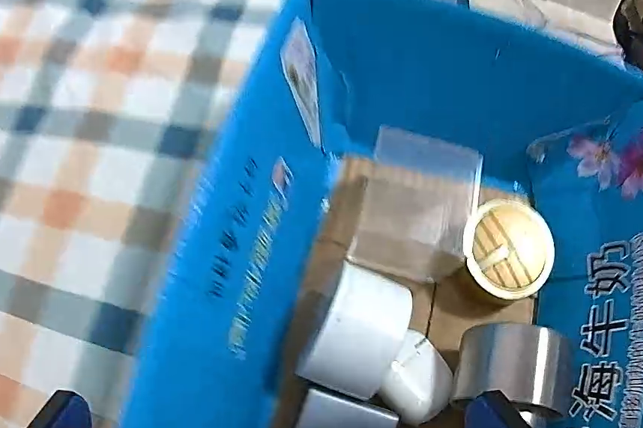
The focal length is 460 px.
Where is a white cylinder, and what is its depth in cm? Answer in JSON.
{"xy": [355, 329], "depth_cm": 22.4}
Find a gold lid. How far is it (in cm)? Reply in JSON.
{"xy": [508, 253], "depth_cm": 26.5}
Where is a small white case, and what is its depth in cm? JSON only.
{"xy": [417, 386], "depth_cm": 25.2}
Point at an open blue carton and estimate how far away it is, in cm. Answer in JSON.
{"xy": [213, 236], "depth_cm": 20.4}
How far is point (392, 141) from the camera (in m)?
0.25
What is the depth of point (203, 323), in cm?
20.4
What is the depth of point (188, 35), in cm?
37.8
